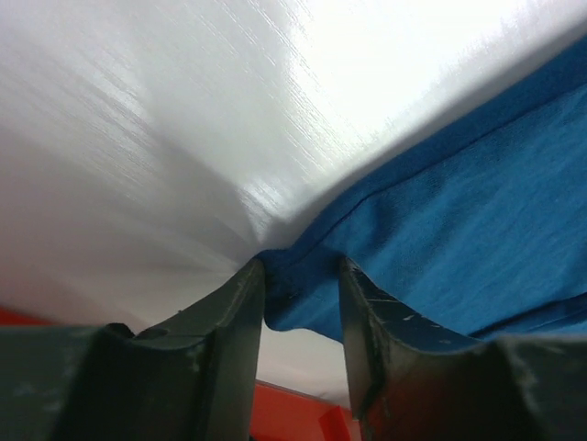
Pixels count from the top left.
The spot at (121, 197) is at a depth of 4.5 inches.
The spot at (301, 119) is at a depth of 4.4 inches.
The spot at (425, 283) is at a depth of 7.0 inches.
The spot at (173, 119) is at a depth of 4.0 inches.
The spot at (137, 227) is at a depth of 4.9 inches.
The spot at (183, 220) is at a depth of 5.0 inches.
